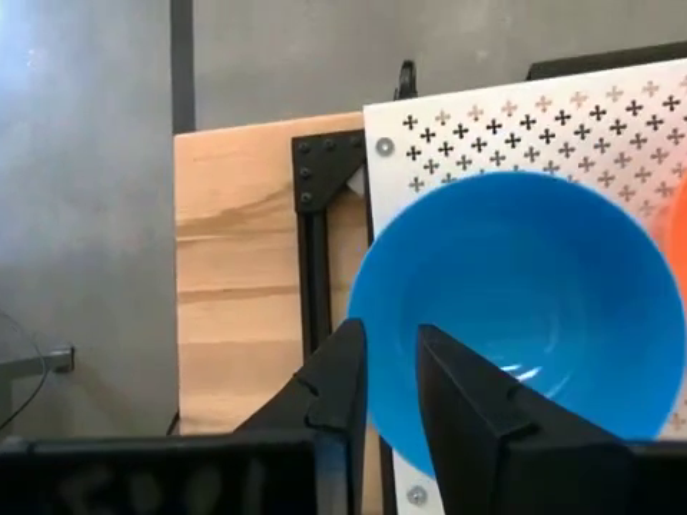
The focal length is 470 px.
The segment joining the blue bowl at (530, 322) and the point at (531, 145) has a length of 87 mm.
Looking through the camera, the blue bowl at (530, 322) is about 193 mm away.
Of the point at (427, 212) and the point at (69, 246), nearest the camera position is the point at (427, 212).
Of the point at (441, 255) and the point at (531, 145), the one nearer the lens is the point at (441, 255).
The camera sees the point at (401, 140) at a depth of 233 mm.
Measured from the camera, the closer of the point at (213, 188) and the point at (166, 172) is the point at (213, 188).
